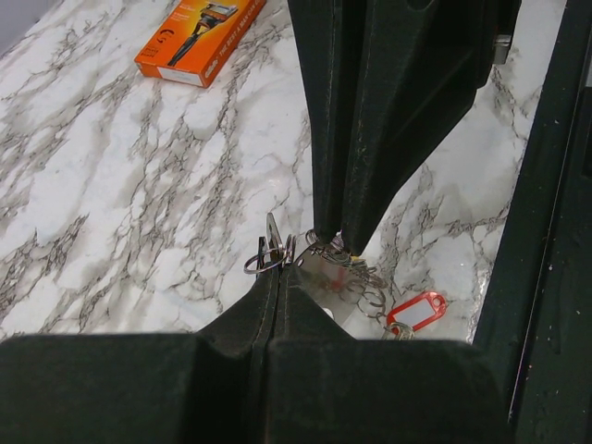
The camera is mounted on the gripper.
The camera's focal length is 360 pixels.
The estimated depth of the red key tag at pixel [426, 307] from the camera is twenty-eight centimetres.
